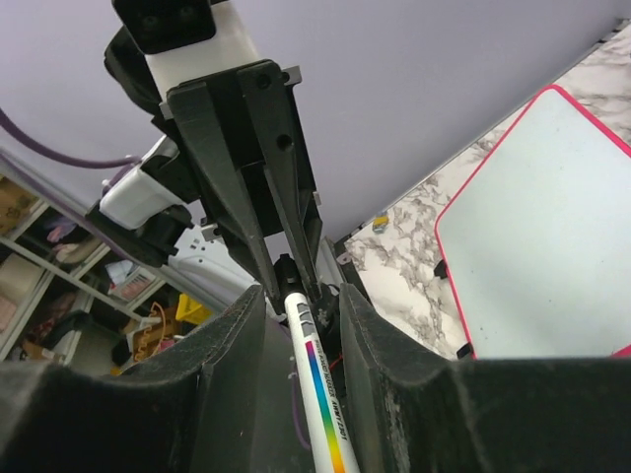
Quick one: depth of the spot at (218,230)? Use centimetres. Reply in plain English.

The z-distance from the camera to the spot at (218,230) is 24.4 centimetres.

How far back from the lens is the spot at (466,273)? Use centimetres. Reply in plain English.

Judging by eye, the spot at (466,273) is 55.6 centimetres from the camera.

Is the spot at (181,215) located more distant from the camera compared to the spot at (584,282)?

Yes.

